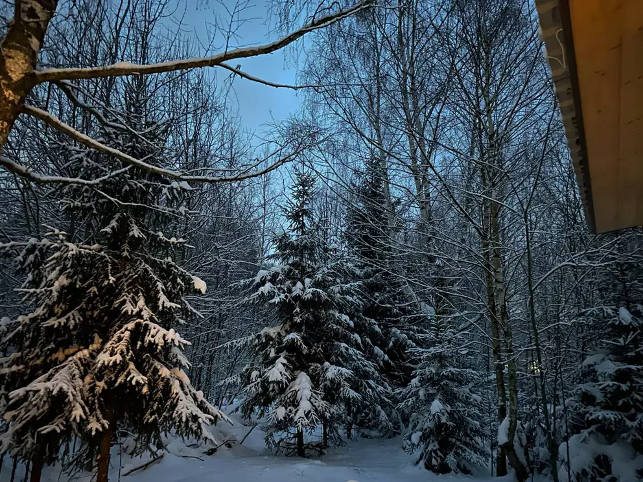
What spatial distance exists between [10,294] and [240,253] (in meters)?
6.55

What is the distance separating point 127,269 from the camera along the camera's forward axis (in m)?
5.03

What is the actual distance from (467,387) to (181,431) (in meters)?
5.98

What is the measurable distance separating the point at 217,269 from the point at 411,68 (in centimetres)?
888

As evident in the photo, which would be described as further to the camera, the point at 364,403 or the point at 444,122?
the point at 364,403

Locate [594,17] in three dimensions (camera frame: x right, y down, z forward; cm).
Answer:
(120, -98, 168)

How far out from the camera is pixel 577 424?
6637 mm

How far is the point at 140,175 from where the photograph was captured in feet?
17.8

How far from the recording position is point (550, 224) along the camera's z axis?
28.6ft

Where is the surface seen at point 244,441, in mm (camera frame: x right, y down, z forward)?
(-1952, 5051, 9546)

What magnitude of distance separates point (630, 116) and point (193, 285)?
490 cm

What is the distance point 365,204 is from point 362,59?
10.3 feet

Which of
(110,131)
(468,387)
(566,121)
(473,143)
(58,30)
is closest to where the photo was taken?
(566,121)

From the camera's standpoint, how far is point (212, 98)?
28.9ft

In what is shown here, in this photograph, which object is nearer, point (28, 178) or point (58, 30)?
point (28, 178)

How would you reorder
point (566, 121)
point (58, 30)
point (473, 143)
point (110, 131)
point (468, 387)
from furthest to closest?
1. point (468, 387)
2. point (473, 143)
3. point (110, 131)
4. point (58, 30)
5. point (566, 121)

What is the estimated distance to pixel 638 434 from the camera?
563 cm

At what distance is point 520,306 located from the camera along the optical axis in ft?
29.4

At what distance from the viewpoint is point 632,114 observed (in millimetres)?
2337

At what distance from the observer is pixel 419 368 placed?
867 cm

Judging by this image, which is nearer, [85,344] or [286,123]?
[85,344]

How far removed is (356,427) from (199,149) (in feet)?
29.3

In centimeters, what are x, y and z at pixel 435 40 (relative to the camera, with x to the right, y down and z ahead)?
(193, -339, 643)
